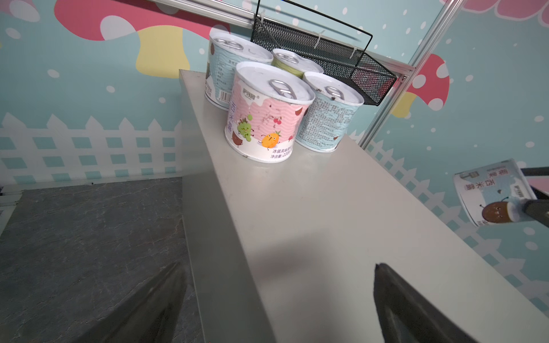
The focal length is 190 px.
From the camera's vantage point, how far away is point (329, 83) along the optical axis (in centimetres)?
23.5

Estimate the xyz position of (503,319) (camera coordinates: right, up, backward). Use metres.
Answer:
(0.162, -0.104, -0.137)

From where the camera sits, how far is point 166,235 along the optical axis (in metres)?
0.450

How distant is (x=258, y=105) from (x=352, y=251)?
0.411ft

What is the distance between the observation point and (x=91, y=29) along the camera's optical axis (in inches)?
13.91

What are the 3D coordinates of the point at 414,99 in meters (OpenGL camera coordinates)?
(0.545, 0.244, -0.766)

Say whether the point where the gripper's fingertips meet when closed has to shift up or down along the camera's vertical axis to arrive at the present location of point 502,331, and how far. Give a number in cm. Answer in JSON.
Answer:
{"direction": "down", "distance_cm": 5.5}

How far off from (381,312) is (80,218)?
58.9cm

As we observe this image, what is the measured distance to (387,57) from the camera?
0.670 metres

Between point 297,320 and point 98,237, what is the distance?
1.651 ft

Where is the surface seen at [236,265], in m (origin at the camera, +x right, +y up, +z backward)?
(-0.029, -0.064, -0.132)

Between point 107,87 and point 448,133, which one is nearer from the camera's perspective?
point 107,87

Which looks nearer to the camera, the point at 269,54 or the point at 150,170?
the point at 269,54

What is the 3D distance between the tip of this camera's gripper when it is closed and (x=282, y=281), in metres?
0.020

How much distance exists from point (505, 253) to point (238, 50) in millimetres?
897

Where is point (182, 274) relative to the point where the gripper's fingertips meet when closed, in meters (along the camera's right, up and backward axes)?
(-0.048, -0.001, -0.003)

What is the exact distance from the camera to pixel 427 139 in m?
0.736

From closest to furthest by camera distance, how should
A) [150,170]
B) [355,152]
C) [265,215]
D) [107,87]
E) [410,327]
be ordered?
[410,327] → [265,215] → [355,152] → [107,87] → [150,170]

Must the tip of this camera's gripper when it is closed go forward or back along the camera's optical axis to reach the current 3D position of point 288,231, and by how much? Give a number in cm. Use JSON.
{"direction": "forward", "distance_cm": 4.2}

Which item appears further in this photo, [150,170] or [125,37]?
[150,170]

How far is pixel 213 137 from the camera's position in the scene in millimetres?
188

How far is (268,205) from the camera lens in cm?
14.8

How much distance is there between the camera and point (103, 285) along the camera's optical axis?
35.4cm

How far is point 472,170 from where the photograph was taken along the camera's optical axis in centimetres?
26.8

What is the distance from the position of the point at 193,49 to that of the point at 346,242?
0.489 m

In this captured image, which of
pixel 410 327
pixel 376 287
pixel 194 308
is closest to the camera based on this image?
pixel 410 327

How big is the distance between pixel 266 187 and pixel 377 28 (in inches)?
27.23
